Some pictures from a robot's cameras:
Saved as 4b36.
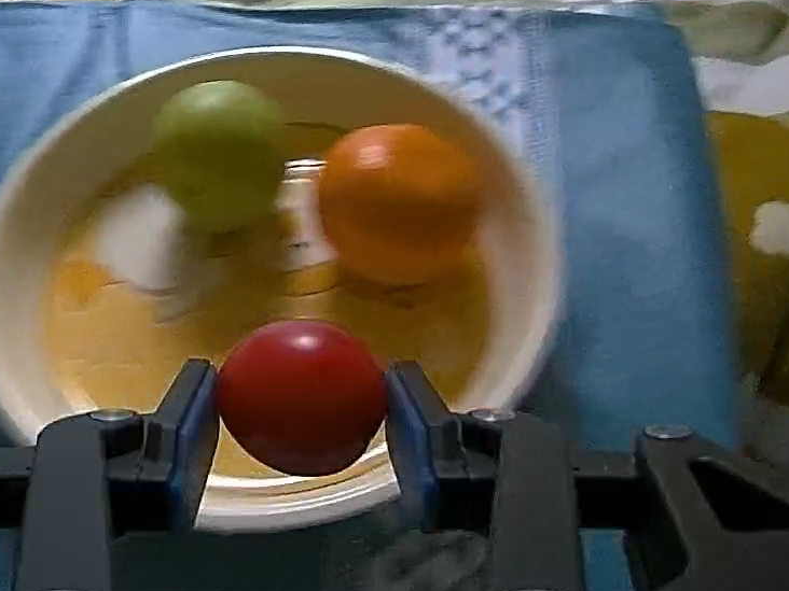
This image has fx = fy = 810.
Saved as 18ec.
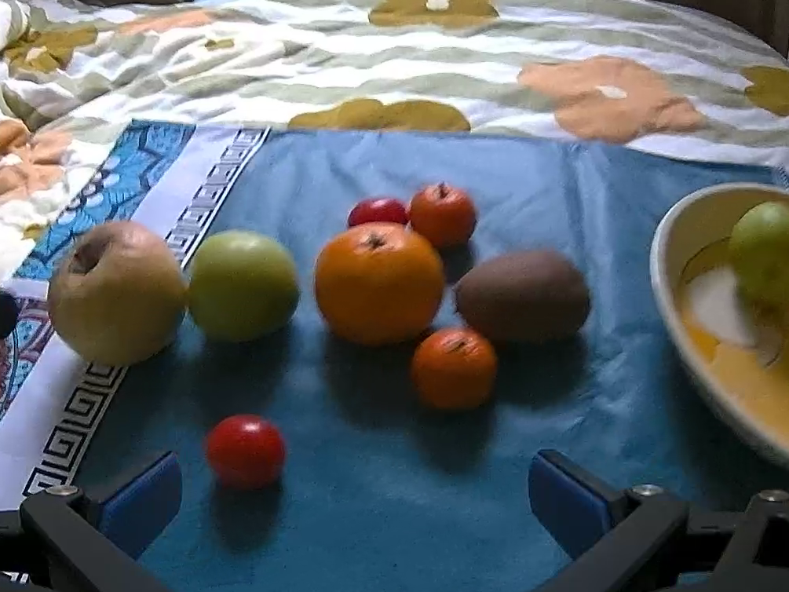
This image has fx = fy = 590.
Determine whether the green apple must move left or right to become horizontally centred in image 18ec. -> right
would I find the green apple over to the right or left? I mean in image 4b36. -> left
